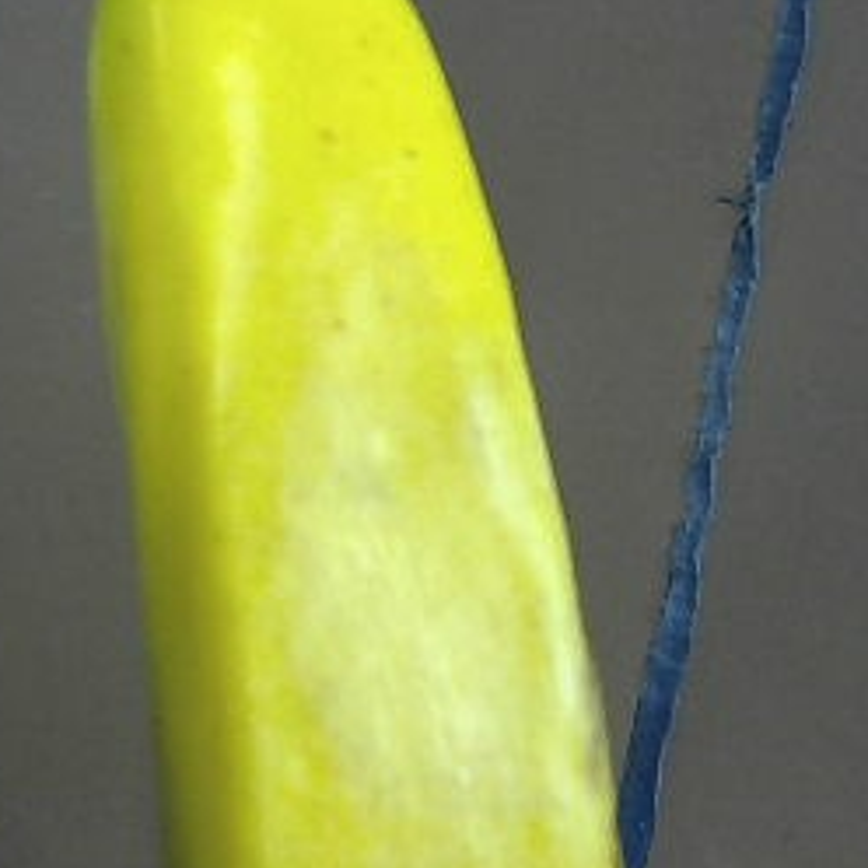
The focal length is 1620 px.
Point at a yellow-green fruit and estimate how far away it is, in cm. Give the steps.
Position in the image: (379, 701)
Edges: (134, 491), (545, 450)
Apparent span = sqrt((545 - 134)**2 + (491 - 450)**2) = 413 px
Physical span ~ 3.6 cm
Depth = focal length * physical span / apparent span = 1620 * 3.6 / 413 = 14.1 cm
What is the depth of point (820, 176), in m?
0.391
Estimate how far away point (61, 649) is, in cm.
47.6
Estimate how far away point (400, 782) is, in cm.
12.8
